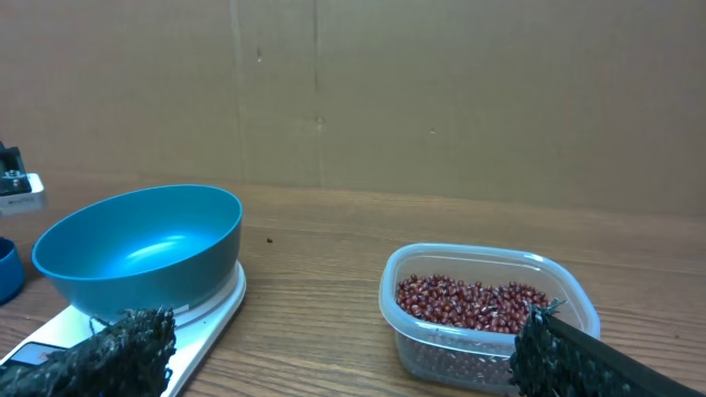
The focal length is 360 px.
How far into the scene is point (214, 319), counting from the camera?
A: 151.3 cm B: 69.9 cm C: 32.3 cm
C
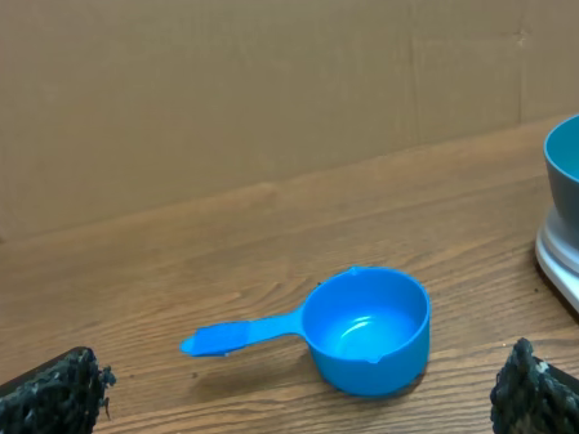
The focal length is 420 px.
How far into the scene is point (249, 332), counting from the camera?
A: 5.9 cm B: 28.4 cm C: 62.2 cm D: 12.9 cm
B
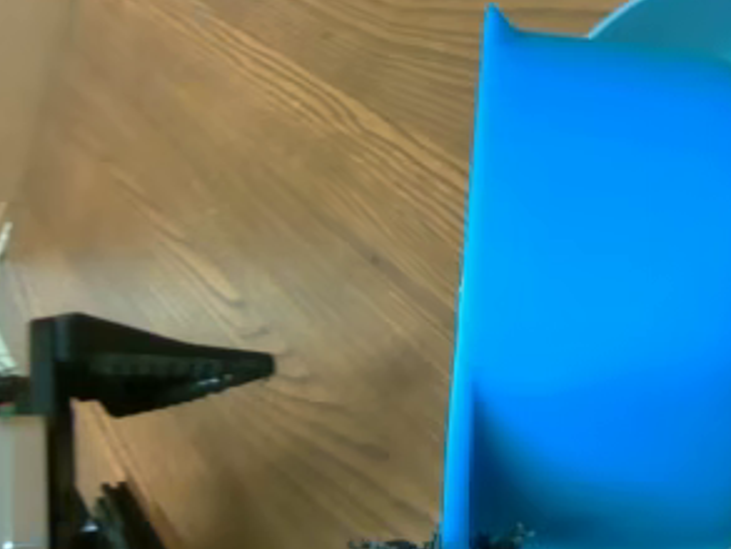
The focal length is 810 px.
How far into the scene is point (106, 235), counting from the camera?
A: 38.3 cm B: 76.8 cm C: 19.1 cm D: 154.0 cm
B
